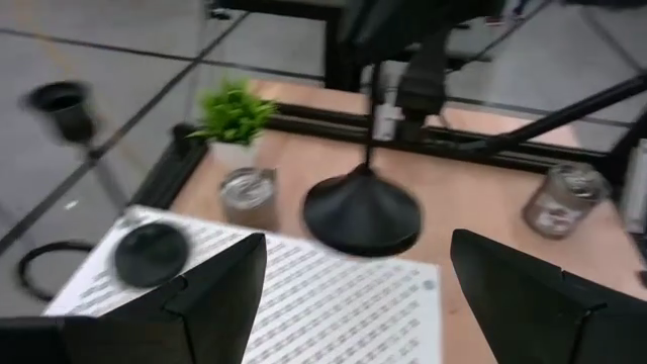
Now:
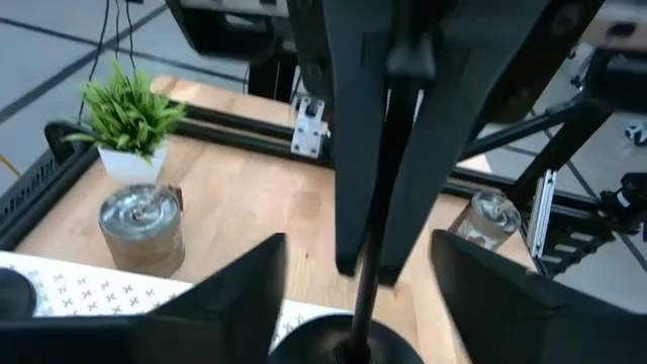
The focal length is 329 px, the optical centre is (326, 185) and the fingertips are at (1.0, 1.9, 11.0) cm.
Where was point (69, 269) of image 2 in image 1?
[209, 224]
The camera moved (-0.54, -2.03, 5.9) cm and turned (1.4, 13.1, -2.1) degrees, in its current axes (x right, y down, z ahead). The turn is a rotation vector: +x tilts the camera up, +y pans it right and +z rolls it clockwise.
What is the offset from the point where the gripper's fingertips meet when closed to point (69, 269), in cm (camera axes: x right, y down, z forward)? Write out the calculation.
Match in image 1: (209, 224)
Lens distortion: too large to triangulate
Depth by eye ≈ 23.8 cm
Right of the camera ≈ -18.9 cm
Down from the camera ≈ 6.1 cm
From the fingertips = (right, down, depth) - fingertips = (-18.9, 6.1, 23.8) - (1.0, 1.9, 11.0) = (-19.9, 4.2, 12.8) cm
Between the fingers? no
